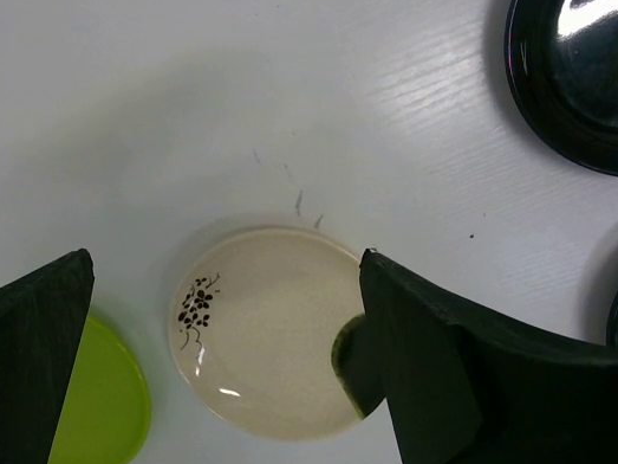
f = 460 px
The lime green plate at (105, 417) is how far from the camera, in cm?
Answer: I'd say 34.8cm.
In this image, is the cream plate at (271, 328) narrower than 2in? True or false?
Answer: false
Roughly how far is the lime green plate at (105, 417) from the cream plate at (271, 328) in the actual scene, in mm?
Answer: About 150mm, straight-line.
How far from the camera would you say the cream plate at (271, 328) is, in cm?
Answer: Roughly 31.2cm.
